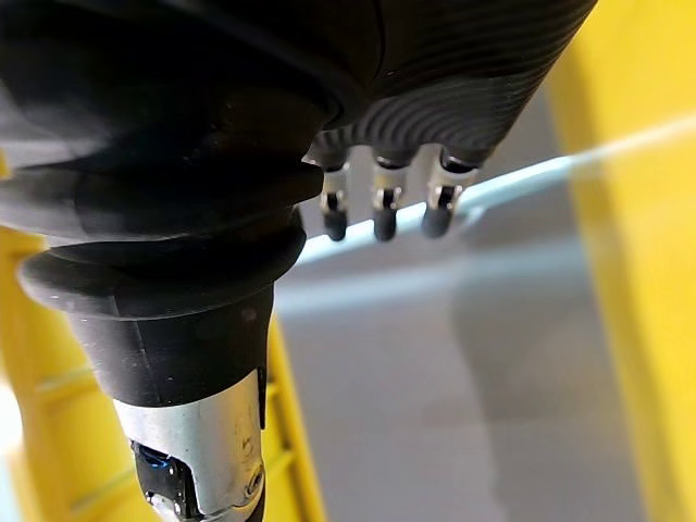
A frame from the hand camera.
[request] From where this photo was taken, how far away is point <176, 401>? Round it.
[reply] It's roughly 0.07 meters from the lens.
[request] Relative to the camera, is point <387, 77> farther off than point <511, 119>? Return a boolean.
[reply] False
[request] How far is point <387, 77> located from point <135, 138>? Round it.
[reply] The distance is about 0.05 meters.
[request] How much distance separates the camera from point <508, 117>? Round it.
[reply] The depth is 0.09 meters.
[request] So how far away from us is point <452, 138> in this picture? Round it.
[reply] About 0.10 meters from the camera.
[request] Compared to point <135, 138>, how much farther from the lens is point <477, 163>? Round it.
[reply] Point <477, 163> is farther by 0.10 meters.
